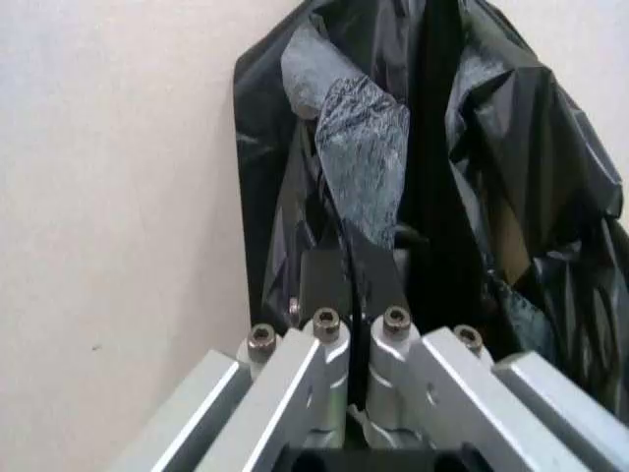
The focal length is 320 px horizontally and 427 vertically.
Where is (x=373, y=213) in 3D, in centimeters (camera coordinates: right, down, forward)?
(2.8, -0.8, 14.0)

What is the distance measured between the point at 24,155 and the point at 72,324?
4.38 inches

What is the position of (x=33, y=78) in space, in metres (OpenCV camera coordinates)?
(-0.197, -0.086, 0.225)

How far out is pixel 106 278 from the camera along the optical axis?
0.909 ft

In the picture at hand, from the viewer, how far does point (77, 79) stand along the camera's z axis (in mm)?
233

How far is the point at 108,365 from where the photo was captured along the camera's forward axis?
0.297 meters

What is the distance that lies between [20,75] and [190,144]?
11.5cm

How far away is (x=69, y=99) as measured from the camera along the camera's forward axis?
23.5 centimetres

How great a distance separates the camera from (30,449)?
0.297 metres

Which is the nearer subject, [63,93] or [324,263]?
[324,263]

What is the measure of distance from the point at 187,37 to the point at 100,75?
67 mm

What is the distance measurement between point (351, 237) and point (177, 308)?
233 mm

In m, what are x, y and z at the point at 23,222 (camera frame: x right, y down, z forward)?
(-0.225, -0.010, 0.247)

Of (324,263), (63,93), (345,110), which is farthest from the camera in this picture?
(63,93)

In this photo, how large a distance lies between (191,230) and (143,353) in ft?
0.341

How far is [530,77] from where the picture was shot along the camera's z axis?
0.166 m

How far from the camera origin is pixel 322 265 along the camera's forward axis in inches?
4.47

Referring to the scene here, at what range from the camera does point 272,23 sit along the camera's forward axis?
0.261m

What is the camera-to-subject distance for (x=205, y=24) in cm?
24.8

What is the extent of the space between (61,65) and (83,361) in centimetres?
19.1

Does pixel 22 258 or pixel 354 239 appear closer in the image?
pixel 354 239

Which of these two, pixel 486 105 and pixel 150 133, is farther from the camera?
pixel 150 133

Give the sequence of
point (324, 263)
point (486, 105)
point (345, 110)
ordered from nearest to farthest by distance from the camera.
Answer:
point (324, 263)
point (345, 110)
point (486, 105)
